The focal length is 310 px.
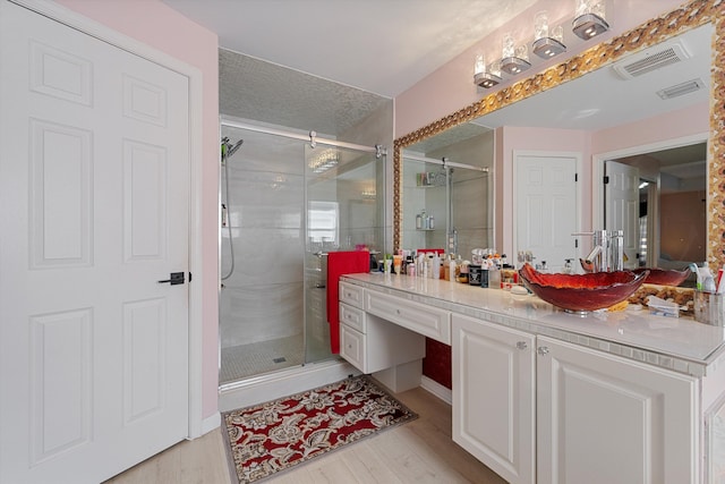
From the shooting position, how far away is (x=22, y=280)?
1.24 meters

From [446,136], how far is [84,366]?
238 cm

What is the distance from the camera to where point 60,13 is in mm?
1327

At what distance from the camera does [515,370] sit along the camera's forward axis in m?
1.13

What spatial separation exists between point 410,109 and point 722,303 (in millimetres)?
2117

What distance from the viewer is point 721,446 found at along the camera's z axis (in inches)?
33.1

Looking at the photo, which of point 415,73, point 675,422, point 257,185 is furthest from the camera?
point 257,185

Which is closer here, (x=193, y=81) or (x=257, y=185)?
(x=193, y=81)

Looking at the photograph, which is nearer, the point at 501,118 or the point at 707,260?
the point at 707,260

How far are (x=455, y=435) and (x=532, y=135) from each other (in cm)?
153

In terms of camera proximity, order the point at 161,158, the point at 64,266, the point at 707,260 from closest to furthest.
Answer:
the point at 707,260, the point at 64,266, the point at 161,158

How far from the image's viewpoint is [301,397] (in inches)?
88.0

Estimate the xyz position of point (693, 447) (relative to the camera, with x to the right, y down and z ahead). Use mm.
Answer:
(797, 493, 752)

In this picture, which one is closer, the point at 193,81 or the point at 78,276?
the point at 78,276

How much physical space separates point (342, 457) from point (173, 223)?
5.02ft

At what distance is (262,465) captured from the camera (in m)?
1.56

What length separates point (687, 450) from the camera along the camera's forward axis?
755 mm

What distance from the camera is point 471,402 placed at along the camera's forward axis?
1.32 m

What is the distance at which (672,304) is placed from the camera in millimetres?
1149

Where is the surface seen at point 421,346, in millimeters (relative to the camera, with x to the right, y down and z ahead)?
(433, 760, 2279)

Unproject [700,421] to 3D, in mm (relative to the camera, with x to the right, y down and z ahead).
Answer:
(829, 439, 767)

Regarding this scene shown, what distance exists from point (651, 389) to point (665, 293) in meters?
0.62

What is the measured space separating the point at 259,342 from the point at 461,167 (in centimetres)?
247
